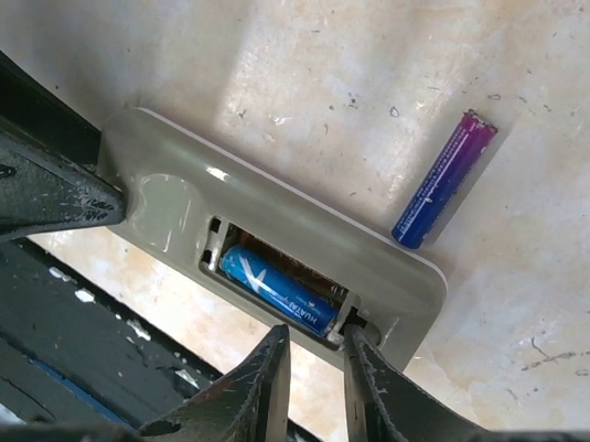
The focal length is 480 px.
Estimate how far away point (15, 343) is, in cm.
25.3
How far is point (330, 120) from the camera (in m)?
0.152
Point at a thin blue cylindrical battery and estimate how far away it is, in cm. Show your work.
Location: (301, 305)
Endpoints: (224, 254), (331, 325)
Apparent size = √((331 - 224)² + (325 - 254)²) = 128 px
Physical size ≈ 4.3 cm
Distance = focal length · physical size / apparent size = 480 · 4.3 / 128 = 16.1 cm
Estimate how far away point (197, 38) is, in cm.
15.7
